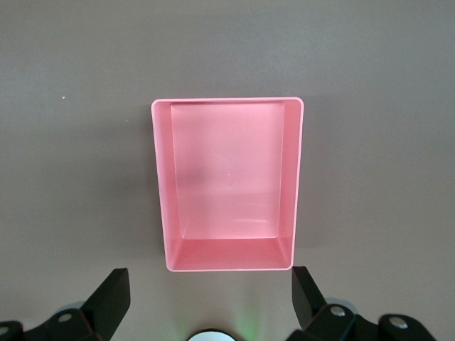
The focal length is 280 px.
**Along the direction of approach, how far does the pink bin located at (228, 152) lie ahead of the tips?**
40.0 cm

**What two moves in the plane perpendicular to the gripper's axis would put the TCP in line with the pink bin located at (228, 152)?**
Right: 1.3 cm, up: 5.3 cm

